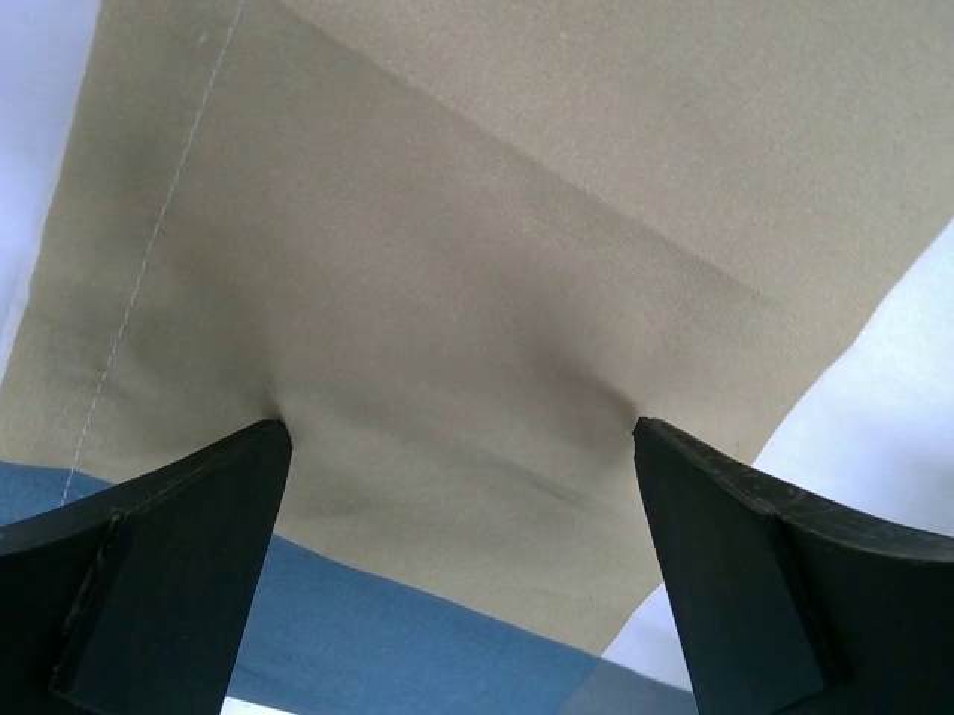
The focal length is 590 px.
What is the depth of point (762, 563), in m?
0.081
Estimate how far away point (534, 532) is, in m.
0.161
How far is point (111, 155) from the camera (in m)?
0.116
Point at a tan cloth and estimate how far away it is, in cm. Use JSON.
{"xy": [447, 268], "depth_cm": 12.9}
